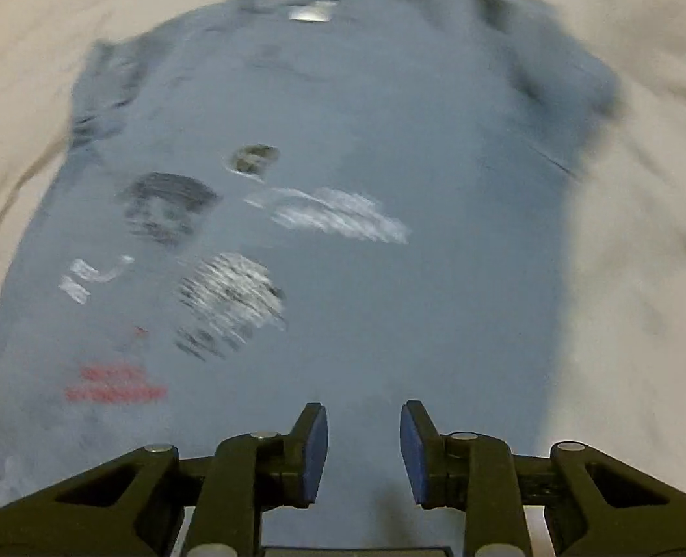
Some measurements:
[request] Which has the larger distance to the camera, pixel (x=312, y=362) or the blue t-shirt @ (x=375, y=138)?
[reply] I think the blue t-shirt @ (x=375, y=138).
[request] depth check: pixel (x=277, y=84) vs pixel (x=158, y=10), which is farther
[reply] Pixel (x=158, y=10).
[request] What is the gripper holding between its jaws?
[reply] Nothing, the jaws are open.
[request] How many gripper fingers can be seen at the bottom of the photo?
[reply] There are two gripper fingers.
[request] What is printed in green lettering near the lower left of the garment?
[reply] That blurry print is red, not green.
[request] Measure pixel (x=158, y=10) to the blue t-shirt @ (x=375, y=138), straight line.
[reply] Just about 35.0 cm.
